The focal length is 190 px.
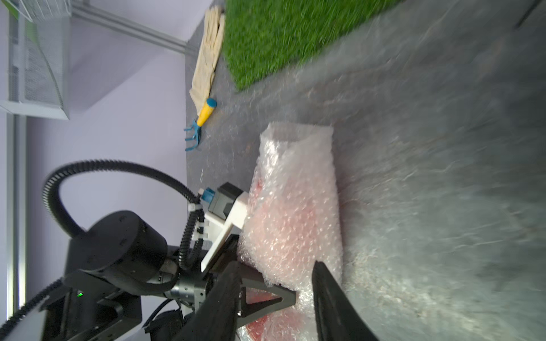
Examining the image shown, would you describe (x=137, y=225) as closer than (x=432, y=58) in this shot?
No

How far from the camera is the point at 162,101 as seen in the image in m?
0.666

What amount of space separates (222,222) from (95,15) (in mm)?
762

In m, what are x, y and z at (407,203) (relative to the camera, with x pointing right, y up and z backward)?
(0.115, -0.030, -0.165)

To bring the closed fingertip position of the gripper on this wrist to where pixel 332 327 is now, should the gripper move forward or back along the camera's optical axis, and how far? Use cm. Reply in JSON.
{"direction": "back", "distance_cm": 3.0}

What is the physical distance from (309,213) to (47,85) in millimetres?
631

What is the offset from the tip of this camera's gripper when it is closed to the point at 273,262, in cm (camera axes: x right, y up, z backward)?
(-0.1, -3.7, -9.3)

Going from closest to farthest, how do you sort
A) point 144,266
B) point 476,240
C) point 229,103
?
point 476,240 → point 144,266 → point 229,103

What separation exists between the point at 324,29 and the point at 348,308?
9.54 inches

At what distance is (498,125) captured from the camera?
0.126 metres

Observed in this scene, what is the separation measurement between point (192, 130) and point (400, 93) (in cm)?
56.8

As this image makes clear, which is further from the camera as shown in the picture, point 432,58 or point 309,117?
point 309,117

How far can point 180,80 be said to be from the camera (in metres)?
0.700

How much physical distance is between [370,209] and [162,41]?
818 millimetres

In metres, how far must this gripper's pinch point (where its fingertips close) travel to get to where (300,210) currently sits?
0.085

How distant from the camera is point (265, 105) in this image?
0.315 meters

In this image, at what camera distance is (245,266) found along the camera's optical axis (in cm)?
21.3

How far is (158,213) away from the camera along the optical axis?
0.654 metres

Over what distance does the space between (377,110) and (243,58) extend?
233 mm

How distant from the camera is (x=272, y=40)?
267 millimetres

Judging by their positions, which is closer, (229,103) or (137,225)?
(137,225)

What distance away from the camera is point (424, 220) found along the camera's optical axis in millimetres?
156

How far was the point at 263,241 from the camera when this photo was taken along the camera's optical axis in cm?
18.6

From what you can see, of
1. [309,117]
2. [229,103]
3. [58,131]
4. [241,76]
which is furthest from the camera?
[58,131]

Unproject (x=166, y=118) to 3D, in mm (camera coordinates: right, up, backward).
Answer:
(-377, 154, -670)

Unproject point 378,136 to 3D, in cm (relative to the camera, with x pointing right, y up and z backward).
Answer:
(9.9, 2.6, -18.2)

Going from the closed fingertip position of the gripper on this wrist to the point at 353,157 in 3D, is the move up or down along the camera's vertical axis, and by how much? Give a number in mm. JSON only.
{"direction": "up", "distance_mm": 59}
